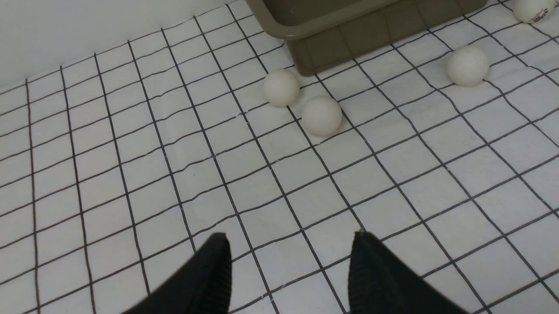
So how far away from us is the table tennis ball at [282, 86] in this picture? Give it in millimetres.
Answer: Around 417 mm.
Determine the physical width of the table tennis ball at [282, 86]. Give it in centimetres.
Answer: Around 3.9 cm.
